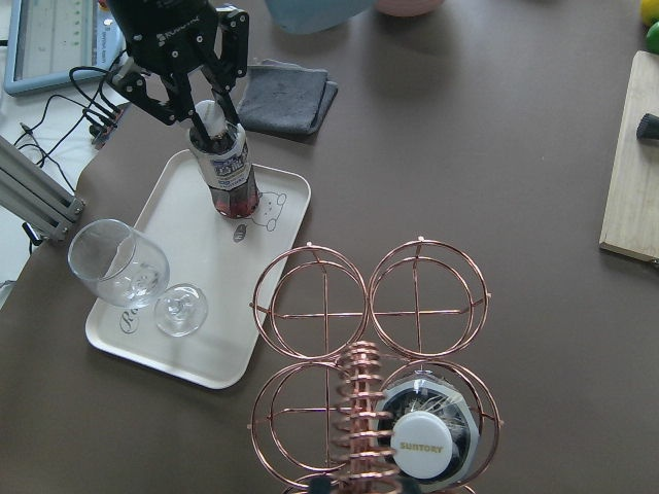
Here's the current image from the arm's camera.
Measured from the camera, the farther of the point at 40,384 and the point at 81,71 is the point at 81,71.
The point at 168,310 is at a depth of 61.6 cm.
In this photo, of the point at 410,325 and the point at 113,293, the more distant one is the point at 410,325.
The point at 233,226 lies at roughly 65.7 cm from the camera.
The distance of the point at 410,325 from the point at 81,71 is about 73.0 cm.
From where the picture was taken, the point at 590,250 is about 60.0 cm away.
